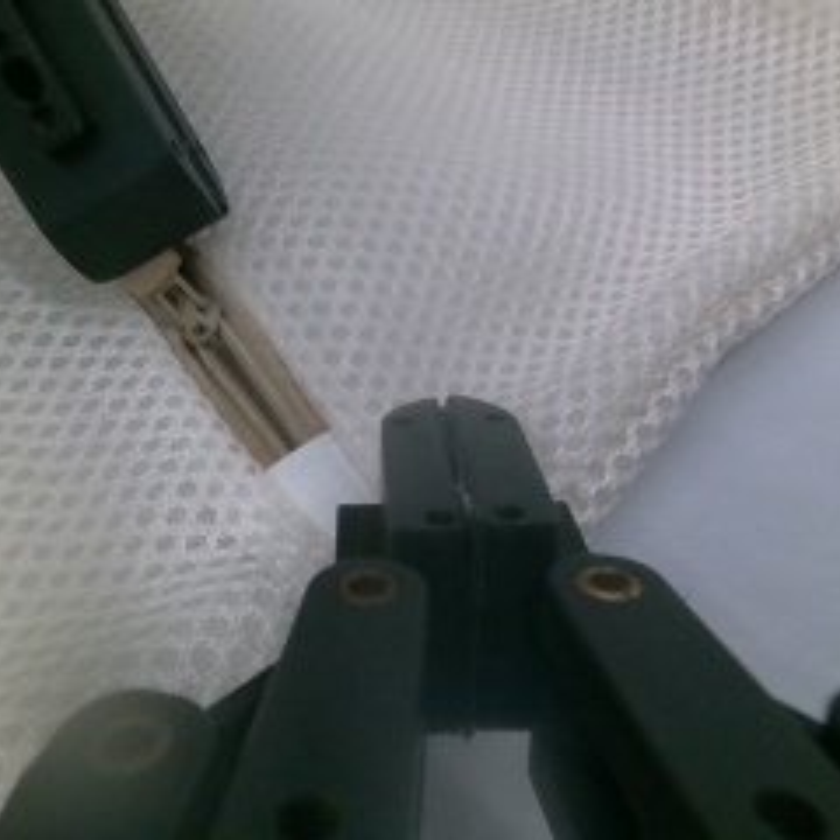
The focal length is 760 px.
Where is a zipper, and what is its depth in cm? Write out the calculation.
Location: (225, 355)
Opposite edges: (193, 376), (259, 329)
Size in pixels = √((259 − 193)² + (376 − 329)²) = 81 px
True size ≈ 1.1 cm
Distance from the camera = focal length × true size / size in pixels = 760 × 1.1 / 81 = 10.3 cm
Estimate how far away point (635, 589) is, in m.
0.068
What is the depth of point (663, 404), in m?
0.100
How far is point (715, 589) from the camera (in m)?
0.114
